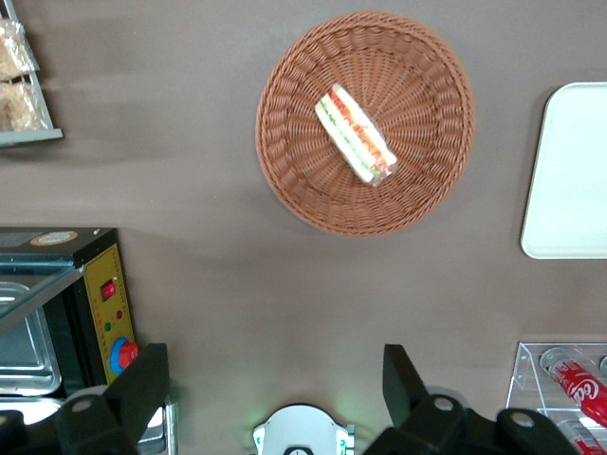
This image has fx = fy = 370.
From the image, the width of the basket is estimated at 29.0 centimetres.
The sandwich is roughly 5.1 centimetres across.
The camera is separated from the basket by 55.3 centimetres.
